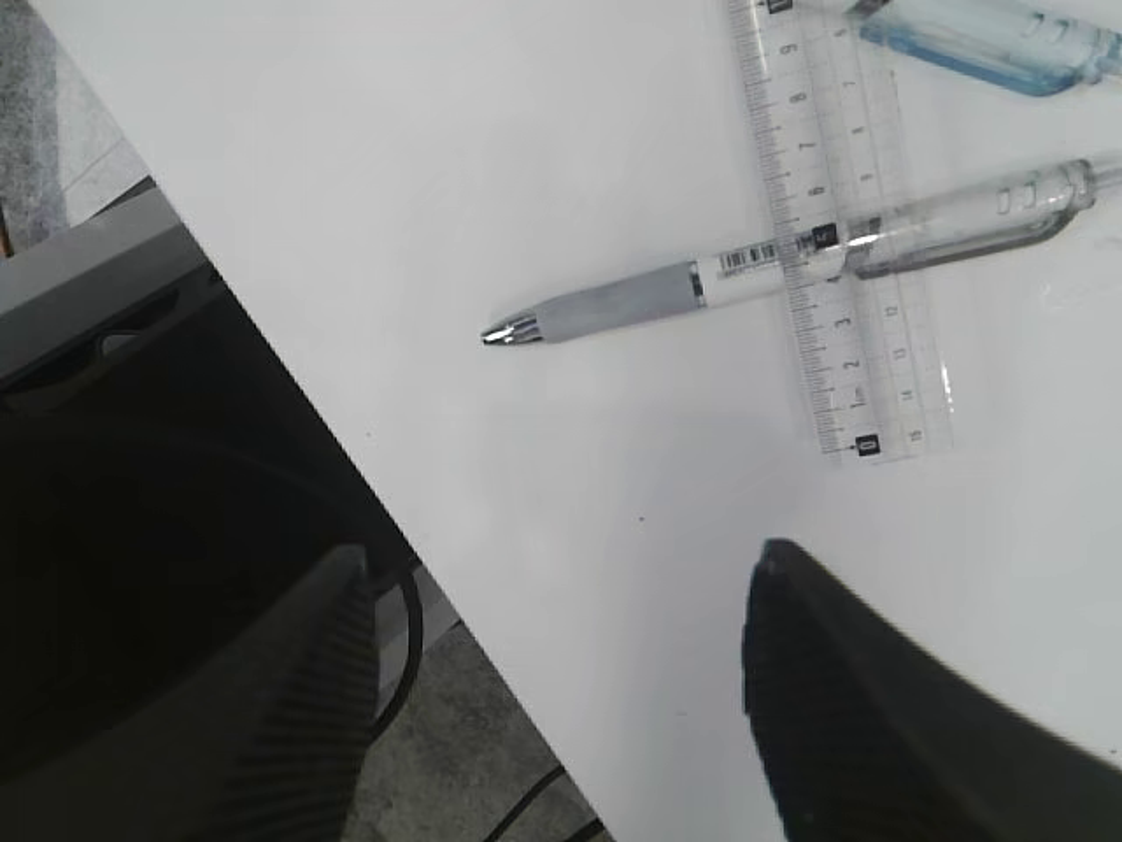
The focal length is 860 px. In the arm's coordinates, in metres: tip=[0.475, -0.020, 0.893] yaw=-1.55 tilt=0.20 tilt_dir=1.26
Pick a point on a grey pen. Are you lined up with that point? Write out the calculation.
Grey pen: at (1014, 211)
Going straight down, the gripper lands at: (626, 346)
Error right in the picture ≈ 0.082 m
Error up in the picture ≈ 0.036 m
Picture right, in the arm's axes = (cos(yaw), sin(yaw)) = (cos(-1.55), sin(-1.55)) = (0.021, -1.000)
Picture up, in the arm's axes = (-sin(yaw), cos(yaw)) = (1.000, 0.021)
Move = error right · picture right + error up · picture up = 0.082 · (0.021, -1.000) + 0.036 · (1.000, 0.021) = (0.038, -0.081) m
Target = tip + move = (0.475, -0.020) + (0.038, -0.081) = (0.513, -0.101) m
Distance to move = √(0.038² + (-0.081)²) = 0.089 m
Lined up (within 0.02 m)? 0.089 ≥ 0.02, so no
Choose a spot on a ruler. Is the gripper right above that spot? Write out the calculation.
Ruler: at (819, 88)
Going straight down, the gripper lands at: (626, 346)
Error right in the picture ≈ 0.040 m
Error up in the picture ≈ 0.061 m
Picture right, in the arm's axes = (cos(yaw), sin(yaw)) = (cos(-1.55), sin(-1.55)) = (0.021, -1.000)
Picture up, in the arm's axes = (-sin(yaw), cos(yaw)) = (1.000, 0.021)
Move = error right · picture right + error up · picture up = 0.040 · (0.021, -1.000) + 0.061 · (1.000, 0.021) = (0.062, -0.039) m
Target = tip + move = (0.475, -0.020) + (0.062, -0.039) = (0.537, -0.059) m
Distance to move = √(0.062² + (-0.039)²) = 0.073 m
Lined up (within 0.02 m)? 0.073 ≥ 0.02, so no
